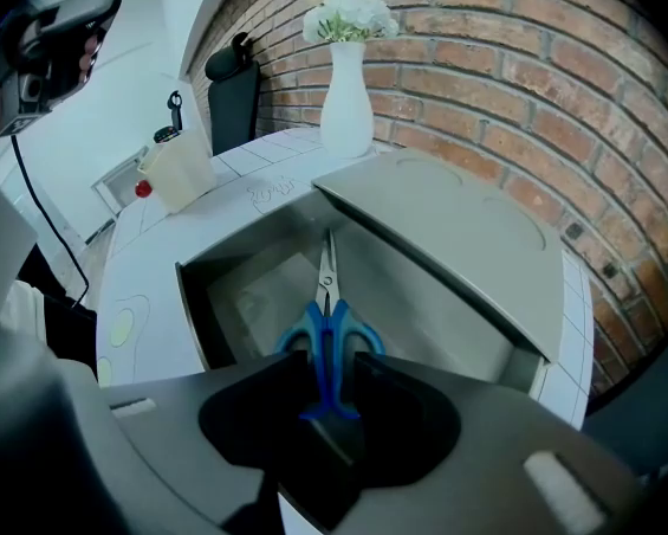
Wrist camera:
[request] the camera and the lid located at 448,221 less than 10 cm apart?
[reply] No.
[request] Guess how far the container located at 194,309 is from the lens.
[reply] 10.6 cm.
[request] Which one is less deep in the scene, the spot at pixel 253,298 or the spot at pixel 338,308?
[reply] The spot at pixel 338,308.
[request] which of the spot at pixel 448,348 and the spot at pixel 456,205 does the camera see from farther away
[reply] The spot at pixel 456,205.
